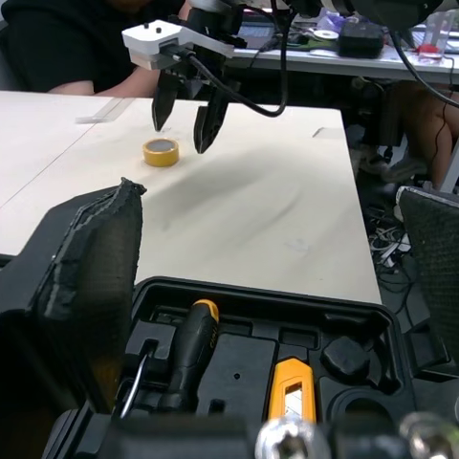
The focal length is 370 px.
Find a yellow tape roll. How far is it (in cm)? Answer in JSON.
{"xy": [161, 152], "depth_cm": 46.7}
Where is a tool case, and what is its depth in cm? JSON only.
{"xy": [71, 365], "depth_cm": 6.2}
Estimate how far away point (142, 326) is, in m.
0.246
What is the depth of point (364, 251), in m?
0.354
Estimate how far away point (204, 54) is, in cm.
35.5
